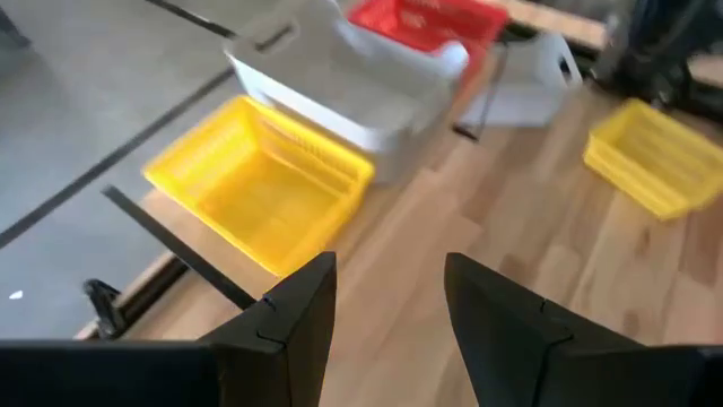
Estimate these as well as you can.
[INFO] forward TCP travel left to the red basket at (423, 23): 42.7 centimeters
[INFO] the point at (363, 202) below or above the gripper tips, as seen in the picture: Above
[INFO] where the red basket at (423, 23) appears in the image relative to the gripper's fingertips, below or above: Above
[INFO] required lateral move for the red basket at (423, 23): Right
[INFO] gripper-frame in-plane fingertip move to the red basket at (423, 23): Right 6.5 centimeters and up 11.8 centimeters
